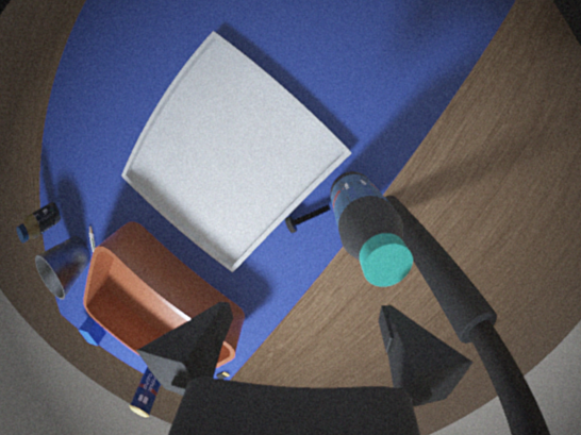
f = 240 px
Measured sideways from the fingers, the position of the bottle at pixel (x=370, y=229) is 0.041 m right.
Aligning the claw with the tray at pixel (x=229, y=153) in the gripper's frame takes 0.087 m left and 0.080 m up.
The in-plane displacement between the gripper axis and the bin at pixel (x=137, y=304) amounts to 0.320 m left and 0.157 m down.
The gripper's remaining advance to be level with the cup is 0.065 m.
